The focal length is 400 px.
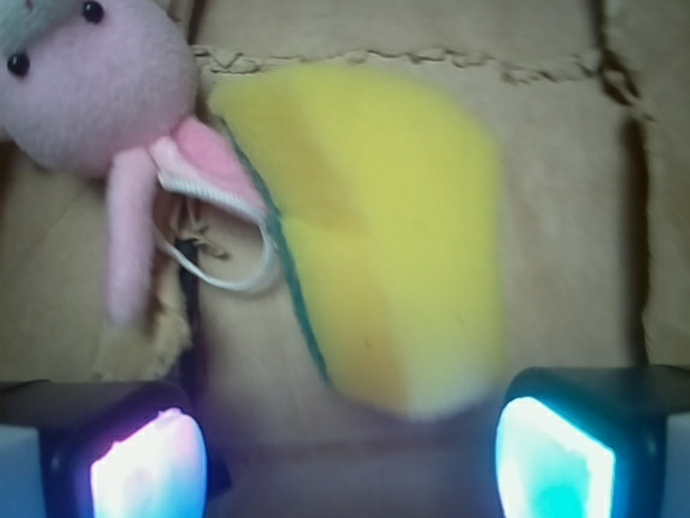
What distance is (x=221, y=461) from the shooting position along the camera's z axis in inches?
3.31

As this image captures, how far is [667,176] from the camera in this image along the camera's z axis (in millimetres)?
92

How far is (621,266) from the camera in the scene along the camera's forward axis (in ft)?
0.304

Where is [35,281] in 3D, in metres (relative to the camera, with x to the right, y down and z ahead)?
(-0.073, 0.005, 0.087)

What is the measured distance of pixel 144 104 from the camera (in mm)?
70

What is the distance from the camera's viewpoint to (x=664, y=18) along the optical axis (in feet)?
0.328

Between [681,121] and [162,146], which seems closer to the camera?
[162,146]

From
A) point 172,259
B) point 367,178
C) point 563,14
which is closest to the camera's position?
point 367,178

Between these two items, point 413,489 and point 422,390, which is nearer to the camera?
point 422,390

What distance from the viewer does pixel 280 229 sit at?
6.7 centimetres

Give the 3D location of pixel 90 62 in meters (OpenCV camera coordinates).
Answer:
(-0.043, -0.033, 0.063)

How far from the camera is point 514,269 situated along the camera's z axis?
0.301ft

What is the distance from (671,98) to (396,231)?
3.83 inches

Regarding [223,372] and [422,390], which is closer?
[422,390]

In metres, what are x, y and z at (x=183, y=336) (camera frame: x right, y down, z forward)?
(-0.034, 0.016, 0.082)

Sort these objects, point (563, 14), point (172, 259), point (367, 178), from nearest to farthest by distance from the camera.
point (367, 178) → point (172, 259) → point (563, 14)

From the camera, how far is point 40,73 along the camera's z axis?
6.1 cm

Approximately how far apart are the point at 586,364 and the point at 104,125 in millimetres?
112

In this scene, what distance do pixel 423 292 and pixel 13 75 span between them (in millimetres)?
77

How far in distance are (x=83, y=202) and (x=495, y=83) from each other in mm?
104

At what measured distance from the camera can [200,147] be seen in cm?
7.4

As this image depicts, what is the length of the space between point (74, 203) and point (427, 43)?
0.095 meters

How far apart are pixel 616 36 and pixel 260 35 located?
8.9cm
